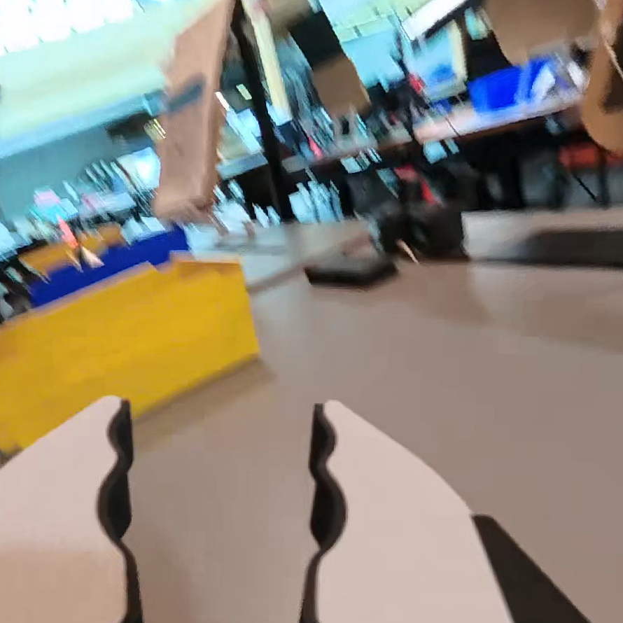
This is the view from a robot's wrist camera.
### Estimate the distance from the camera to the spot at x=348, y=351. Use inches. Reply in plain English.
The estimated depth of the spot at x=348, y=351 from the camera is 22.4in.

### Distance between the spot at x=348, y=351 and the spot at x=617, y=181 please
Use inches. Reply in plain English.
As the crow flies, the spot at x=348, y=351 to the spot at x=617, y=181 is 157.0in.

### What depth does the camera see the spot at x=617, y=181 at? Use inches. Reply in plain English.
The spot at x=617, y=181 has a depth from the camera of 159.7in.

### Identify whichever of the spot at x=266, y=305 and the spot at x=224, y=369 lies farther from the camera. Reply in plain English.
Of the spot at x=266, y=305 and the spot at x=224, y=369, the more distant from the viewpoint is the spot at x=266, y=305.

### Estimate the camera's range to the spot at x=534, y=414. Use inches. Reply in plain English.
The spot at x=534, y=414 has a depth from the camera of 15.0in.

